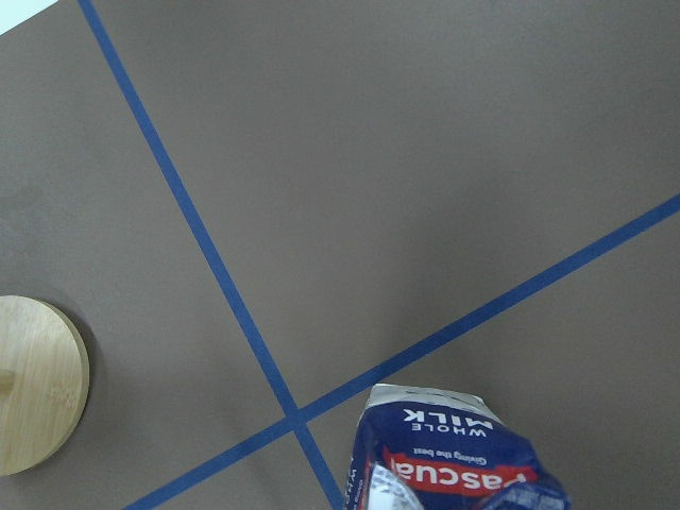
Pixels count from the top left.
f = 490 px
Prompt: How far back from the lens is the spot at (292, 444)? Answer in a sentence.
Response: The camera is separated from the spot at (292, 444) by 338 millimeters.

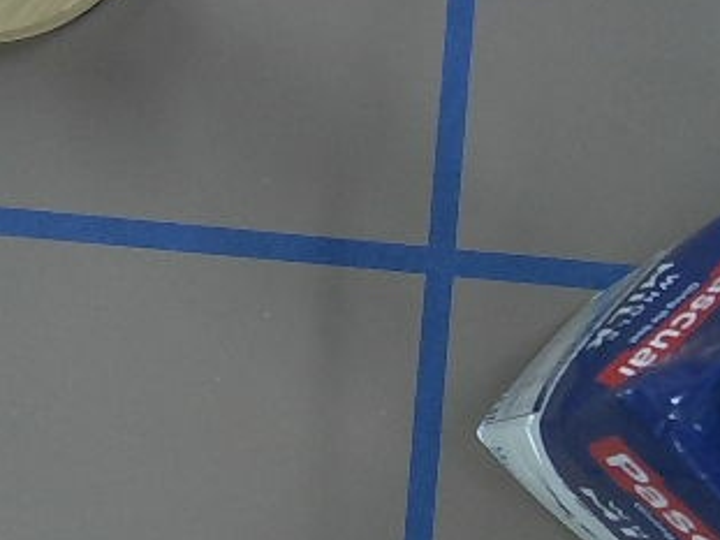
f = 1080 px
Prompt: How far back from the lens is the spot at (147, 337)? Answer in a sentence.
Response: The camera is separated from the spot at (147, 337) by 376 millimeters.

